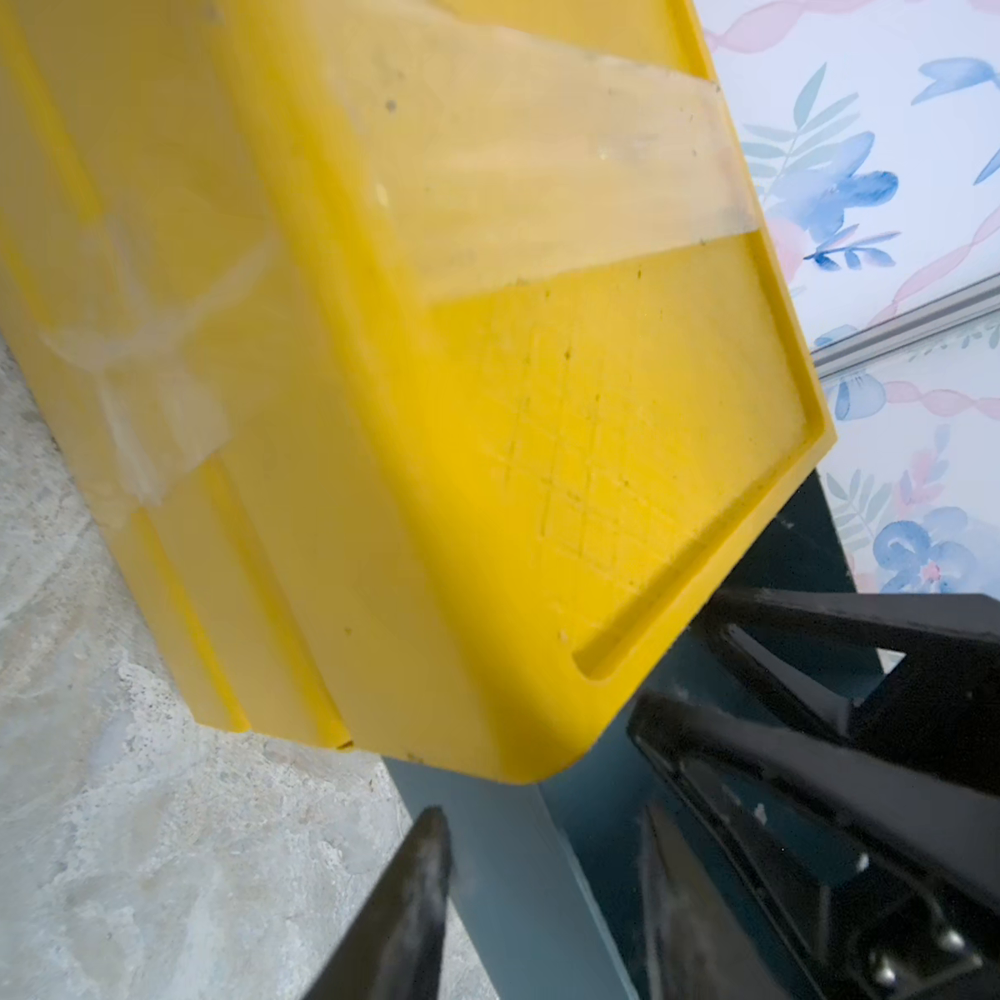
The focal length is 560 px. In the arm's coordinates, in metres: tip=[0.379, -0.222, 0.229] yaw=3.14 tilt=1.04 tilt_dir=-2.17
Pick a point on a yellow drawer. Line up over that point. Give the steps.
Yellow drawer: pixel (371, 258)
Spot straight below the gripper: (207, 757)
Gap right in the picture ≈ -0.048 m (measured parallel to the ground, though from here the point appears right of the landing spot)
Gap up in the picture ≈ 0.071 m
Picture right, in the arm's axes = (cos(yaw), sin(yaw)) = (cos(3.14), sin(3.14)) = (-1.000, 0.002)
Picture up, in the arm's axes = (-sin(yaw), cos(yaw)) = (-0.002, -1.000)
Move = gap right × picture right + gap up × picture up = -0.048 × (-1.000, 0.002) + 0.071 × (-0.002, -1.000) = (0.048, -0.071) m
New position = tip + move = (0.379, -0.222) + (0.048, -0.071) = (0.427, -0.293) m
Distance to move = √(0.048² + (-0.071)²) = 0.086 m
Lined up to begin with (within 0.02 m)? 0.086 ≥ 0.02, so no
